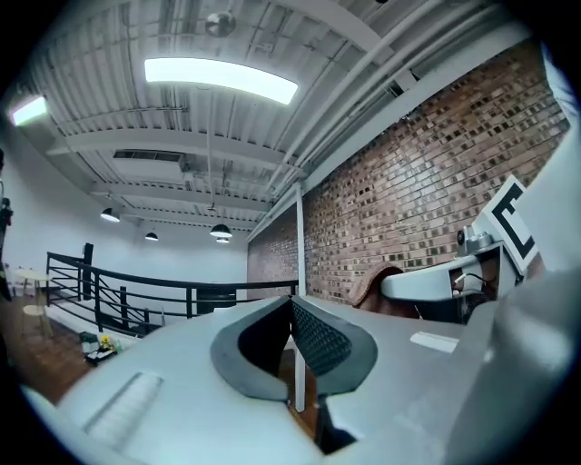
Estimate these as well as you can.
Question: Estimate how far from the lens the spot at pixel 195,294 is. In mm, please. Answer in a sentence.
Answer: The depth of the spot at pixel 195,294 is 5267 millimetres.

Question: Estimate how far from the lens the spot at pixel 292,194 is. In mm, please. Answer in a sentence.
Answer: The depth of the spot at pixel 292,194 is 2705 millimetres.

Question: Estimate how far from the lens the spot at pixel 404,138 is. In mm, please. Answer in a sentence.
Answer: The depth of the spot at pixel 404,138 is 857 millimetres.

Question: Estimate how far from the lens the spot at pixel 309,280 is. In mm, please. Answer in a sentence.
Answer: The depth of the spot at pixel 309,280 is 1973 millimetres.

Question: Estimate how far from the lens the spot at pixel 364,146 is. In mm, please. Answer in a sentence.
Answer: The depth of the spot at pixel 364,146 is 1263 millimetres.

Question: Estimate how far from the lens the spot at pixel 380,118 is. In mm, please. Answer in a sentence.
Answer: The depth of the spot at pixel 380,118 is 1037 millimetres.

